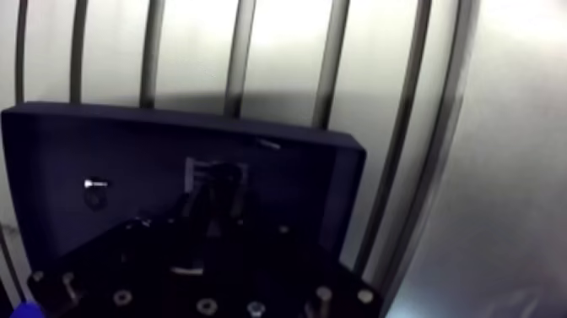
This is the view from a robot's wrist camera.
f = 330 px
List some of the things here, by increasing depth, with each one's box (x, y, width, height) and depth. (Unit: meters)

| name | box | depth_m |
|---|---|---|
| silver metal bolt | [113, 289, 20, 18] | 0.081 |
| silver metal bolt | [62, 272, 16, 31] | 0.094 |
| silver metal bolt | [316, 286, 16, 32] | 0.096 |
| silver metal bolt | [84, 179, 24, 10] | 0.174 |

